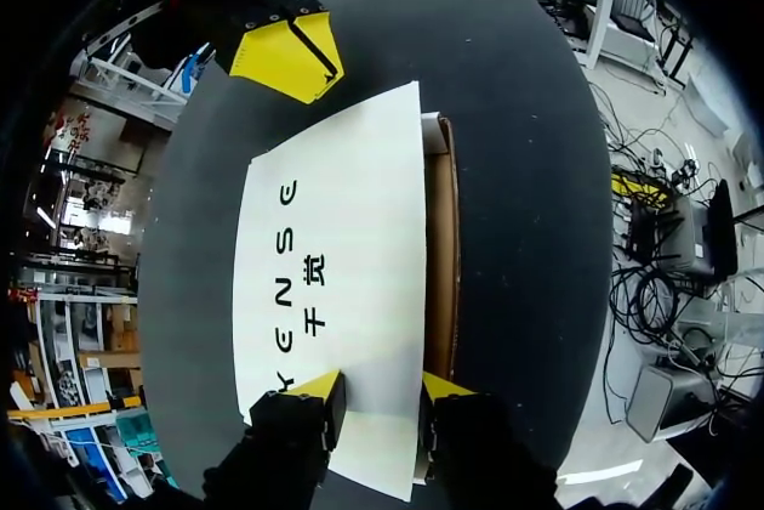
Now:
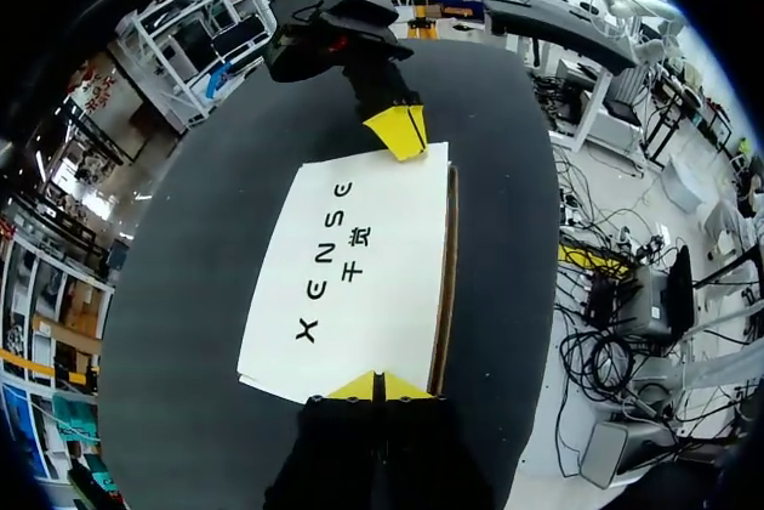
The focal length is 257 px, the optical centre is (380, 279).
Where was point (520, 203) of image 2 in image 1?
[558, 157]
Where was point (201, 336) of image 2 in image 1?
[215, 369]
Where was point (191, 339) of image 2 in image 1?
[207, 371]
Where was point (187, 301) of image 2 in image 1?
[195, 333]
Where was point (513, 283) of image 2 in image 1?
[557, 284]
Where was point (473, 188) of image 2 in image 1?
[489, 143]
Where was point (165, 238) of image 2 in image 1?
[163, 265]
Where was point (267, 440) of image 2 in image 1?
hidden
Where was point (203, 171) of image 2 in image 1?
[179, 184]
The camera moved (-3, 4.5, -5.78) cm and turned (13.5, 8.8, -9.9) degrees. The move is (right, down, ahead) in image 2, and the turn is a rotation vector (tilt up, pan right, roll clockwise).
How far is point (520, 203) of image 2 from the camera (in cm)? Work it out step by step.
Match in image 1: (558, 157)
Lens distortion: too large to triangulate
Depth ≈ 20.8 cm
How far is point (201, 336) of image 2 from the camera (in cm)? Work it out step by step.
Match in image 1: (215, 369)
Lens distortion: too large to triangulate
Depth ≈ 22.3 cm
